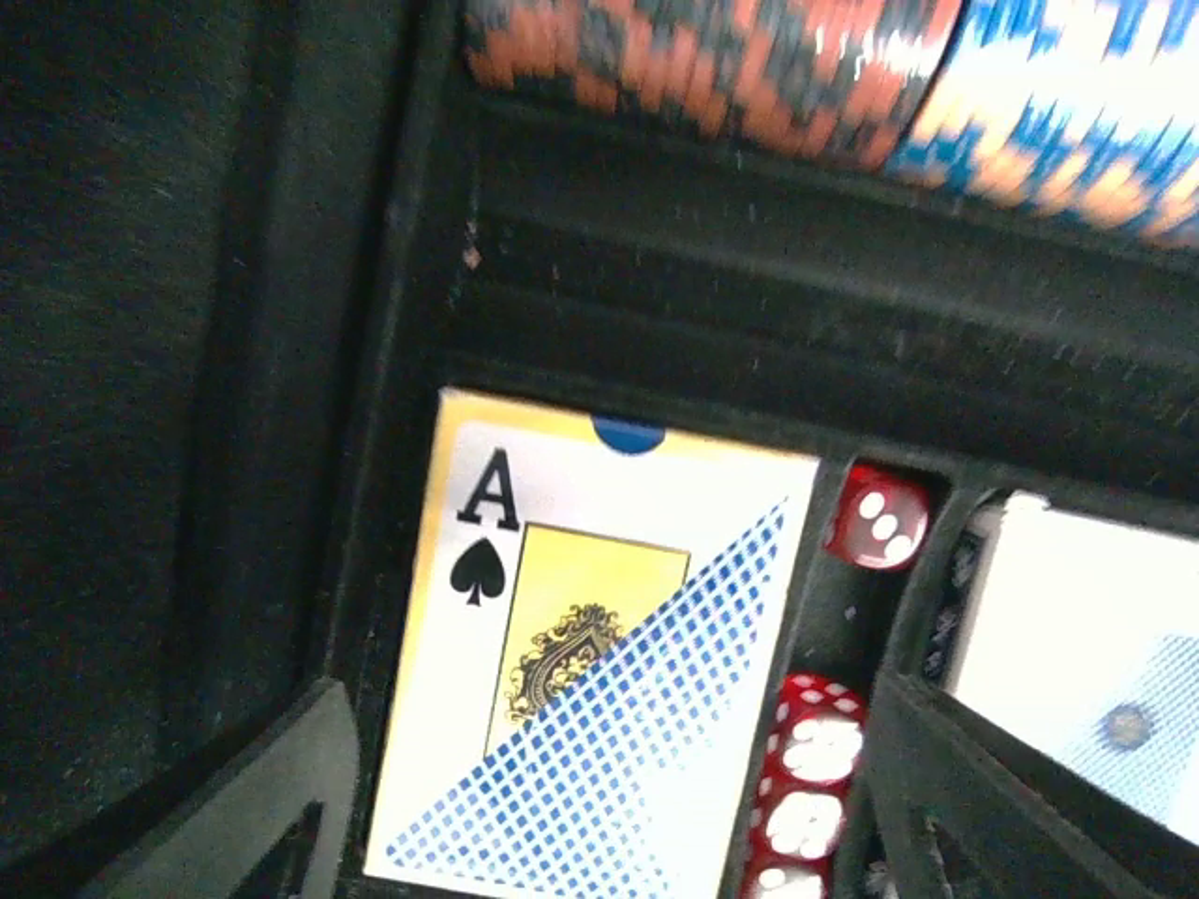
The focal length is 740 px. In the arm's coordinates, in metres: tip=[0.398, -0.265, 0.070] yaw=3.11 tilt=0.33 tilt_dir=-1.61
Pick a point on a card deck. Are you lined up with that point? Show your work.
Card deck: at (572, 525)
Where the gripper would land: (611, 635)
Error right in the picture ≈ -0.007 m
Error up in the picture ≈ 0.020 m
Picture right, in the arm's axes = (cos(yaw), sin(yaw)) = (cos(3.11), sin(3.11)) = (-1.000, 0.032)
Picture up, in the arm's axes = (-sin(yaw), cos(yaw)) = (-0.032, -1.000)
Move = error right * picture right + error up * picture up = -0.007 * (-1.000, 0.032) + 0.020 * (-0.032, -1.000) = (0.006, -0.020) m
Target = tip + move = (0.398, -0.265) + (0.006, -0.020) = (0.404, -0.285) m
Length of the move = sqrt(0.006^2 + (-0.020)^2) = 0.021 m
Lined up (within 0.02 m)? 0.021 >= 0.02, so no
